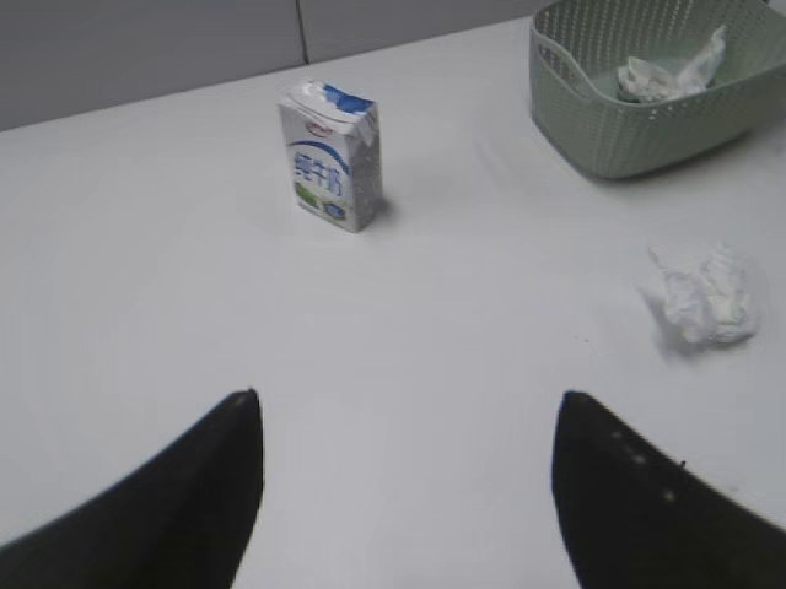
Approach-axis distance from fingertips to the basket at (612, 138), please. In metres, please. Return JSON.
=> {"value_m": 0.357}
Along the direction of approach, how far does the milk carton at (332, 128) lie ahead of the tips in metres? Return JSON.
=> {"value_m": 0.312}
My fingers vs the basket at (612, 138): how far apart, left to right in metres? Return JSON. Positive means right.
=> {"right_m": 0.158}
